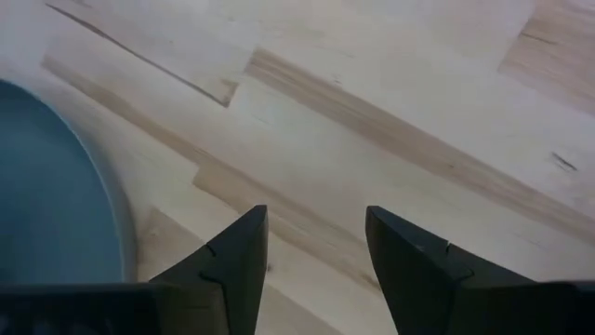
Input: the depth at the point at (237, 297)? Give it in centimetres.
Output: 6.5 centimetres
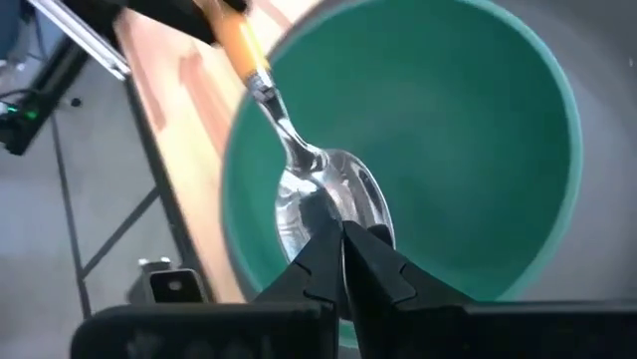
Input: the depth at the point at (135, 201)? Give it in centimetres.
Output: 195.4 centimetres
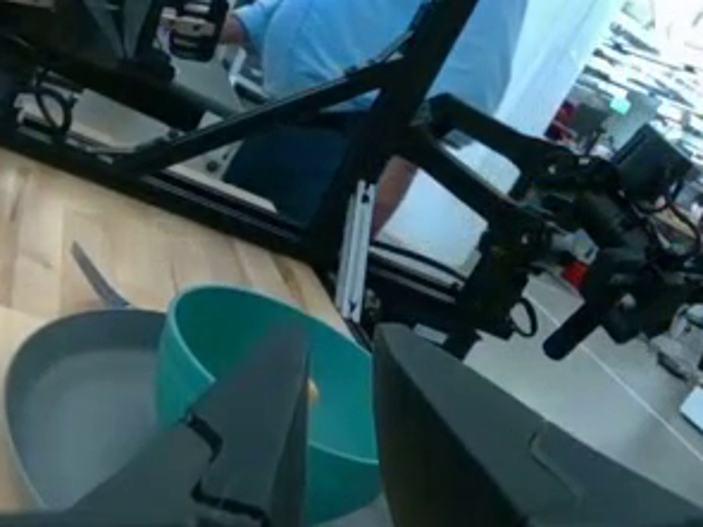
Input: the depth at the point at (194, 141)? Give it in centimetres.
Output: 73.1 centimetres
